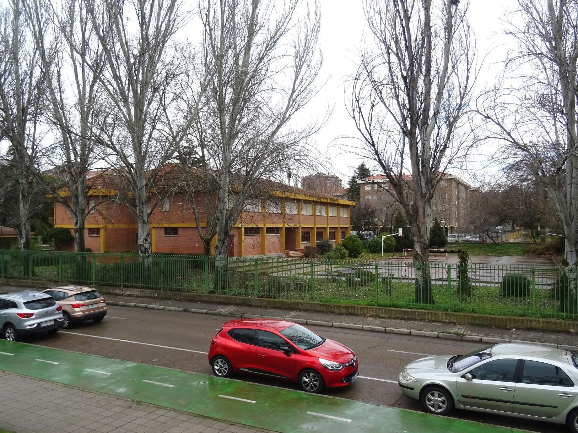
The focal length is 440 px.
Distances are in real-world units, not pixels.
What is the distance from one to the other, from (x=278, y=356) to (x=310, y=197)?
3457 centimetres

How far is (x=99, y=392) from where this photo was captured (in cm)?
832

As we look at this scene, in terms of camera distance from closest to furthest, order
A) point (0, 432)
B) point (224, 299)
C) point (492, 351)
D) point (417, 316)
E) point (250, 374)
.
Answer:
point (0, 432), point (492, 351), point (250, 374), point (417, 316), point (224, 299)

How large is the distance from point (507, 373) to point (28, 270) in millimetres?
26785

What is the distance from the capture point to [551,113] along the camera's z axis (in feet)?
49.3

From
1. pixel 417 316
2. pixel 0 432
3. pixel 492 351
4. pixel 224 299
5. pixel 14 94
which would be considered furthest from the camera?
pixel 14 94

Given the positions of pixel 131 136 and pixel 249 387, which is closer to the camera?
pixel 249 387

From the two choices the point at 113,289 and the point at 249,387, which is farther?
the point at 113,289

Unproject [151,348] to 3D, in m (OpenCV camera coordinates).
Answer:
(-3.86, 3.70, 12.07)

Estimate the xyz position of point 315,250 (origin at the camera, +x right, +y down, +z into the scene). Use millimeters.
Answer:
(2543, 3306, 42618)

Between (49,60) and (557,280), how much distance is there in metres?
27.3

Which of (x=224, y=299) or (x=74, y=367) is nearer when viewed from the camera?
(x=74, y=367)

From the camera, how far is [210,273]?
19862mm

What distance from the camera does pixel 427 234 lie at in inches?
702

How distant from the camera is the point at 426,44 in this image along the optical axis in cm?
1611

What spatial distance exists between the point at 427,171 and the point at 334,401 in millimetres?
10881

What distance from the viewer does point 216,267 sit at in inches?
777

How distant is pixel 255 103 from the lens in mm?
20217

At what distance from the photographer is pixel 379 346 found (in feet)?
40.8

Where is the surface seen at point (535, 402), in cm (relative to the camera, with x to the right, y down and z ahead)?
(385, 291, 699)

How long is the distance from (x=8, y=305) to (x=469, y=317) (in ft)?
49.0

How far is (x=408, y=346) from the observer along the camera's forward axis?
41.1ft

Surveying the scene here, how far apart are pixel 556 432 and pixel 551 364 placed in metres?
1.02
